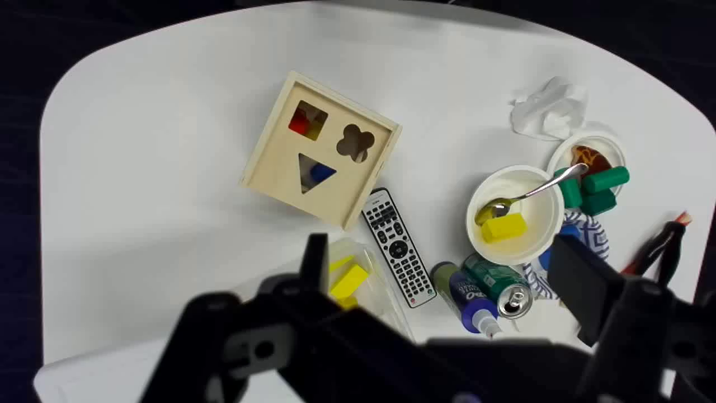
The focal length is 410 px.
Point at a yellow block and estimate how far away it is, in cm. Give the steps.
Position in the image: (505, 227)
Edge pixels: (481, 233), (525, 222)
Apparent size = √((525 − 481)² + (233 − 222)²) = 45 px
True size ≈ 6.9 cm
Distance = focal length × true size ÷ apparent size = 410 × 6.9 ÷ 45 = 62.9 cm
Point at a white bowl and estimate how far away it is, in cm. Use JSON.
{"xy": [516, 179], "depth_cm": 62.2}
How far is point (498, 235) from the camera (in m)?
0.629
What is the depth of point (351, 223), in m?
0.510
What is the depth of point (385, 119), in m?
0.507
